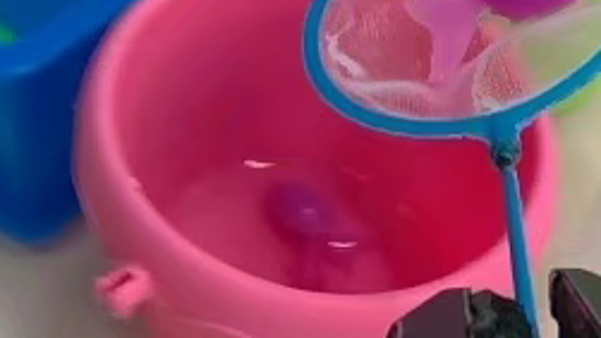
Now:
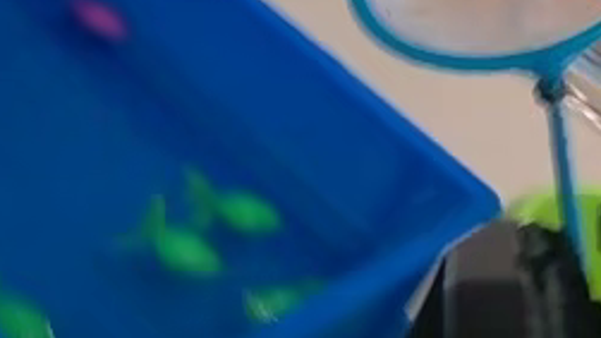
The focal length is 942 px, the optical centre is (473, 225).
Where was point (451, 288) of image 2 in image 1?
on the gripper
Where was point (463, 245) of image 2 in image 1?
on the gripper
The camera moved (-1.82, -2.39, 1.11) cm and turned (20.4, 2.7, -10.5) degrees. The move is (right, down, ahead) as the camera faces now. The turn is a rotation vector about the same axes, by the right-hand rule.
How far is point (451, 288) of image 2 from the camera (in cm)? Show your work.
Match in image 1: it moves with the camera, so can't triangulate
Depth ≈ 7.2 cm
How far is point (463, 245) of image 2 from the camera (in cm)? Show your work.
Match in image 1: it moves with the camera, so can't triangulate
Depth ≈ 7.9 cm
